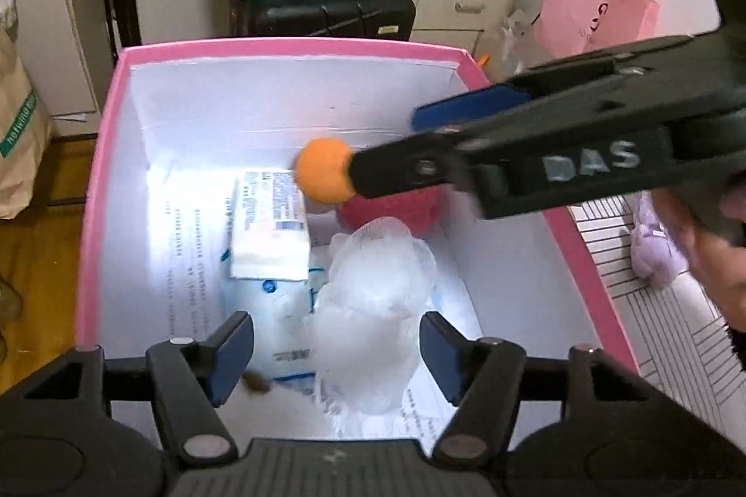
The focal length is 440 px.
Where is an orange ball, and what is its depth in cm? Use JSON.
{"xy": [322, 178], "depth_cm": 25.5}
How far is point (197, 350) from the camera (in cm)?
11.0
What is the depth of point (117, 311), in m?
0.159
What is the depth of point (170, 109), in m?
0.240
